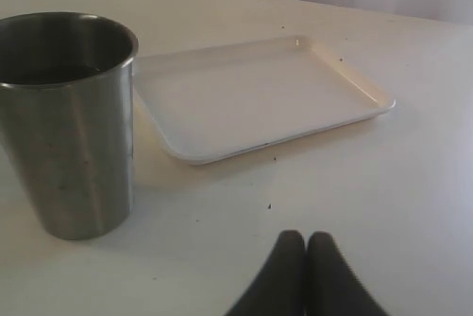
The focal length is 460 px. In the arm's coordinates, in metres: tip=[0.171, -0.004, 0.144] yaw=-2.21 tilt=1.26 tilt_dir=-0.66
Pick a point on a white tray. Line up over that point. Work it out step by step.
White tray: pixel (223, 101)
Going straight down, the gripper lands: below the image
Error right in the image ≈ -0.064 m
Error up in the image ≈ 0.319 m
Image right, in the arm's axes = (cos(yaw), sin(yaw)) = (cos(-2.21), sin(-2.21)) = (-0.597, -0.803)
Image up, in the arm's axes = (-sin(yaw), cos(yaw)) = (0.803, -0.597)
Move = error right * image right + error up * image up = -0.064 * (-0.597, -0.803) + 0.319 * (0.803, -0.597) = (0.294, -0.139) m
Target = tip + move = (0.171, -0.004) + (0.294, -0.139) = (0.465, -0.143) m
Distance to move = sqrt(0.294^2 + (-0.139)^2) = 0.325 m
Lined up to begin with (within 0.02 m)? 0.325 >= 0.02, so no
